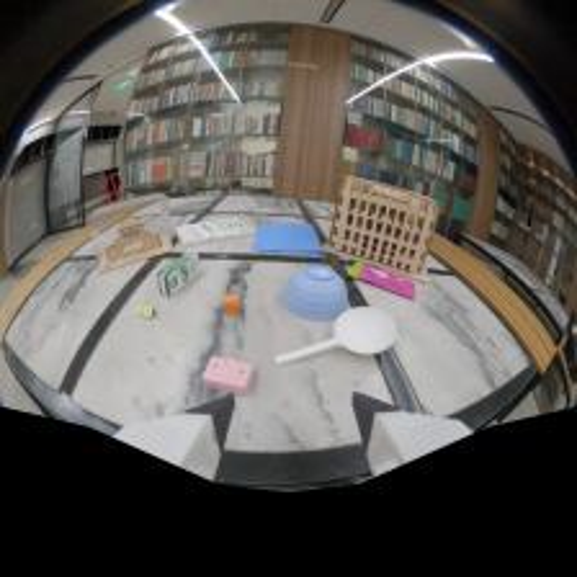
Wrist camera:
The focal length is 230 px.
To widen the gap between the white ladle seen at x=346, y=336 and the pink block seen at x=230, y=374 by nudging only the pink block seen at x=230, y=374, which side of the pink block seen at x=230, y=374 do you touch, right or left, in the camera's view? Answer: right
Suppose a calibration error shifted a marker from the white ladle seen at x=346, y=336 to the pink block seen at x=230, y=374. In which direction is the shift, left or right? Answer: left
